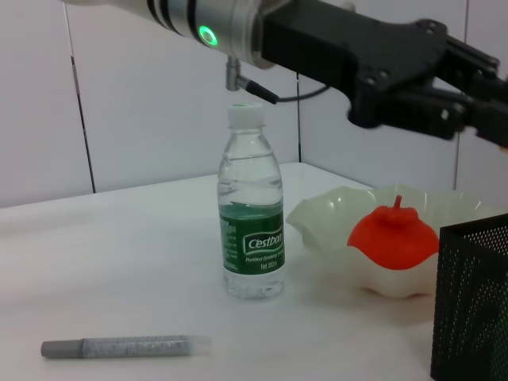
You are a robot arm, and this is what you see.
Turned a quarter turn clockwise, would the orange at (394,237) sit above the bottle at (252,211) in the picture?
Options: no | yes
no
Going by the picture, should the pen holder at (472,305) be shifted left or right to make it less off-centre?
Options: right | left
left
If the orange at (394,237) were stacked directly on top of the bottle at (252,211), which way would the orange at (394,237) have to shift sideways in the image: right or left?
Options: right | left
left
